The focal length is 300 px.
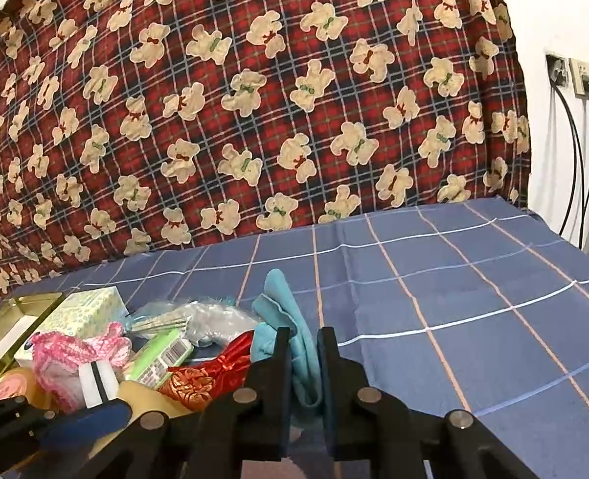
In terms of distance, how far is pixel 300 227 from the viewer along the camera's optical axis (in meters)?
0.51

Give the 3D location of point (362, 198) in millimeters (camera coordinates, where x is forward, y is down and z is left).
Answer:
(494, -69, -114)

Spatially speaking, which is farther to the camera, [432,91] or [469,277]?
[432,91]

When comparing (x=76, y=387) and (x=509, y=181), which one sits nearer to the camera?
(x=76, y=387)

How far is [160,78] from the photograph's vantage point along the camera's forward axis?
1.289ft

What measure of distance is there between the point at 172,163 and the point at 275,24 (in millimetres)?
276

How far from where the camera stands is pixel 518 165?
42.1cm

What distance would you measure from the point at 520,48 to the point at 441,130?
0.855 ft

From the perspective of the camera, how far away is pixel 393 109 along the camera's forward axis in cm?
42.5

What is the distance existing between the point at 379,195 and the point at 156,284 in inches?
15.01

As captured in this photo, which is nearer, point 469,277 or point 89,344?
point 89,344

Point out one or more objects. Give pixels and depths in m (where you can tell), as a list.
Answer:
- bear-print blanket (224, 92): 0.414 m
- blue checked cloth (493, 337): 0.195 m
- wall cables (576, 156)

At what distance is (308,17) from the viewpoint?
0.38 metres

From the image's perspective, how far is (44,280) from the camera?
543 mm

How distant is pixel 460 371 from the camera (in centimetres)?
17.7

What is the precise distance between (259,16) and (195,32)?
0.329ft

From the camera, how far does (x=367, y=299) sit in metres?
0.28

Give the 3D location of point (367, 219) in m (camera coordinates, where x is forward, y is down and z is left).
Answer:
(0.471, -0.032, -0.116)
